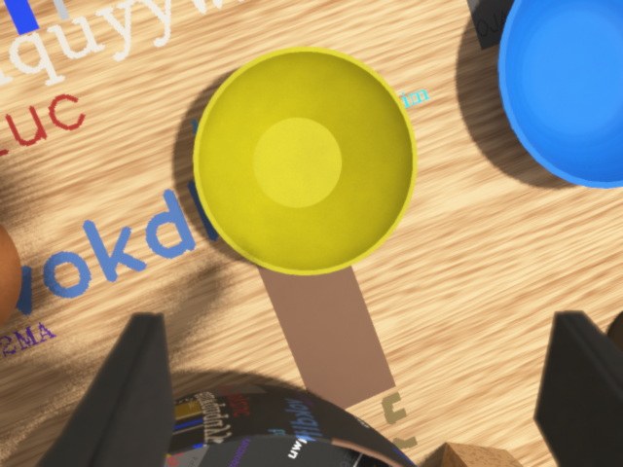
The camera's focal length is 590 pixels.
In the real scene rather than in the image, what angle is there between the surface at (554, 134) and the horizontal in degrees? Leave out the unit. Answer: 29
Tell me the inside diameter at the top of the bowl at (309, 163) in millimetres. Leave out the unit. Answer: 91
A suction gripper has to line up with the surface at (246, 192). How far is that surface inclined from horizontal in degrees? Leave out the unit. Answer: 43
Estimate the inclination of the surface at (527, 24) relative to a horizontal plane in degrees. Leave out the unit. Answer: 39
